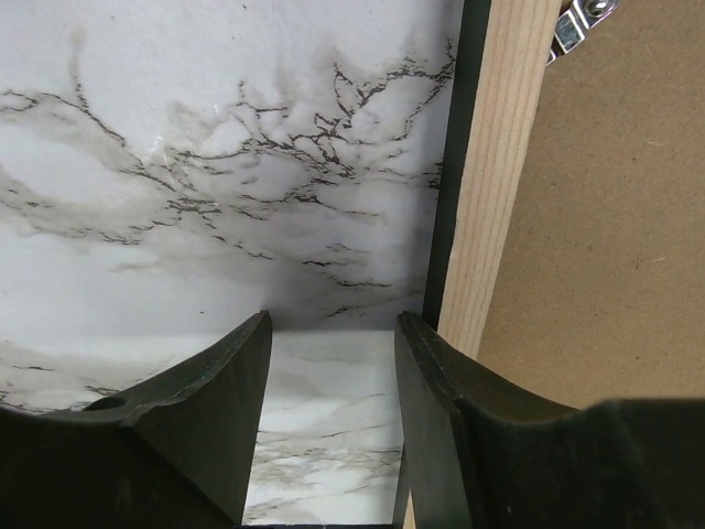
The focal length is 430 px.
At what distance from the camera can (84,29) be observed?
102mm

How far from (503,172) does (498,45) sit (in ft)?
0.097

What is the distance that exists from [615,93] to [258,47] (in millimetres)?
94

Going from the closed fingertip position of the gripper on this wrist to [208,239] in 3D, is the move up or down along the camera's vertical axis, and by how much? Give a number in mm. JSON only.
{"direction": "up", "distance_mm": 28}

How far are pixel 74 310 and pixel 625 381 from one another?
0.688 ft

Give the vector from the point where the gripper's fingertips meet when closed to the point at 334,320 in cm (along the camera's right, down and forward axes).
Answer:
(-0.1, -0.1, 0.3)

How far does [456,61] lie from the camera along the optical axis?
10.8 cm

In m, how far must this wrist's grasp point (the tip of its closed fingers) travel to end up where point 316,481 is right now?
0.100

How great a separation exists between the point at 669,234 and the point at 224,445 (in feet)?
0.479

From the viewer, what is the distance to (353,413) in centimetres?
18.0

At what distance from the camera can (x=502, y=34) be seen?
0.094 metres

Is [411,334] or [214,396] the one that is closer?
[214,396]

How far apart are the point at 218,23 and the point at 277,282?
0.248 ft

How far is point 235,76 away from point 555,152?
0.090m

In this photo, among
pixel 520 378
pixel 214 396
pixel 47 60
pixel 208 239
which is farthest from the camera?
pixel 520 378

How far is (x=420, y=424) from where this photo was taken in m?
0.099

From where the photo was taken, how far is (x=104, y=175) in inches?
4.77

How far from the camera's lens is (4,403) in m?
0.169

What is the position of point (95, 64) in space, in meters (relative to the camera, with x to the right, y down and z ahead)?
(-0.065, -0.051, 0.106)

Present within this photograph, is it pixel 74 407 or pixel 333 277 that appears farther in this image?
pixel 74 407

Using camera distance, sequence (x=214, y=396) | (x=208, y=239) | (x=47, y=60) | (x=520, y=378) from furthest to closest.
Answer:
(x=520, y=378)
(x=208, y=239)
(x=47, y=60)
(x=214, y=396)

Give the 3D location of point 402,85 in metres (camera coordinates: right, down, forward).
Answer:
(0.012, -0.048, 0.111)

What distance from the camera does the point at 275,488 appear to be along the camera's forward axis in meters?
0.207

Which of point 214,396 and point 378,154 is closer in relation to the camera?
point 214,396

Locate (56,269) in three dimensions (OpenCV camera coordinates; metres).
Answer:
(-0.096, 0.000, 0.137)

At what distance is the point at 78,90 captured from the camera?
109 mm

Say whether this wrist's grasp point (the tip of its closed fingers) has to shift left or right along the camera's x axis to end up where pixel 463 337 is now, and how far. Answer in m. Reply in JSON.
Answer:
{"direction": "right", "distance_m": 0.041}
